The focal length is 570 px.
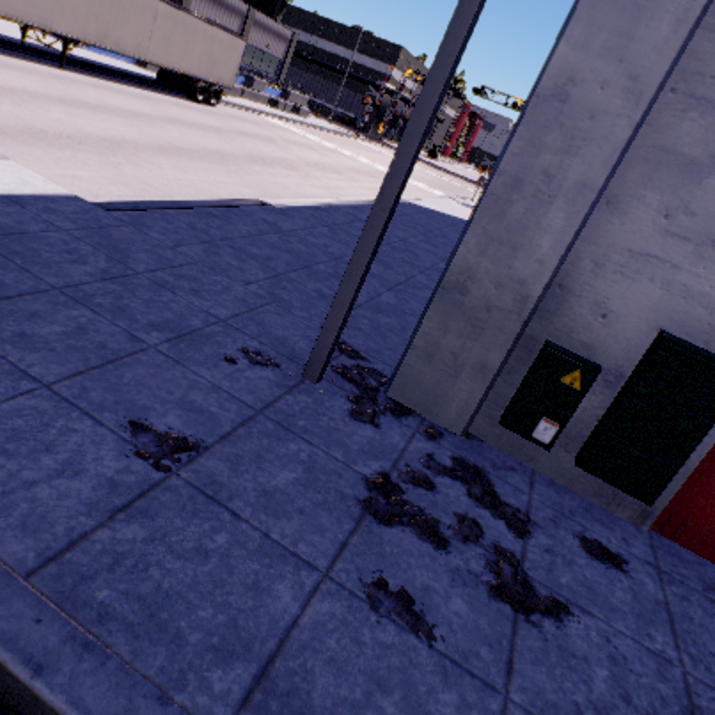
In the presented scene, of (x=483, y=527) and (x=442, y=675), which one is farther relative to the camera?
(x=483, y=527)

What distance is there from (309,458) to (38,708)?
2620 mm

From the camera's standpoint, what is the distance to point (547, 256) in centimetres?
553

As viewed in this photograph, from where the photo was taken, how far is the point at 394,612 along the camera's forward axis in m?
3.72

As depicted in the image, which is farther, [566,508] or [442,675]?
[566,508]

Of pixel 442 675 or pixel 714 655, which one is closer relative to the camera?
pixel 442 675

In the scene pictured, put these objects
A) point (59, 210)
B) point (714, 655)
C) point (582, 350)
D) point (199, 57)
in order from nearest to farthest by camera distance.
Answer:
point (714, 655) < point (582, 350) < point (59, 210) < point (199, 57)

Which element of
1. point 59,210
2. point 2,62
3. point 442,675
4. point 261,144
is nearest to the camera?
point 442,675

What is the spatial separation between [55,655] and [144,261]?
534 centimetres

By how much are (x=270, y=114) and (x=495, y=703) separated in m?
43.2

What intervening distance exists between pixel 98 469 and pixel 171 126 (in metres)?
18.5

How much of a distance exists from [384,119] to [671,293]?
6988 cm

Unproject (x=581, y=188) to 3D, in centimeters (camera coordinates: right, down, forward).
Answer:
(202, -155, 528)

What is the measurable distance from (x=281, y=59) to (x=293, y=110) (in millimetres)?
4766

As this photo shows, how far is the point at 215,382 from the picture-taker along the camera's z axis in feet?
17.1

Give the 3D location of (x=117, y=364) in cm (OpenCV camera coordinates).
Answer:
(-210, 5, 481)

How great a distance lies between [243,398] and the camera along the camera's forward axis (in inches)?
204

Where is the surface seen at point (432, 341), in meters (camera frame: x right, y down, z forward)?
(0.77, -0.19, 6.12)

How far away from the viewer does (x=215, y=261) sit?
8.09 meters

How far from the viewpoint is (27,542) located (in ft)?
9.89

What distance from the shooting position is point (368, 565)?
3.99m

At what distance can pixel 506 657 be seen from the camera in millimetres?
3801

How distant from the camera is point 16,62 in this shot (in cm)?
1860
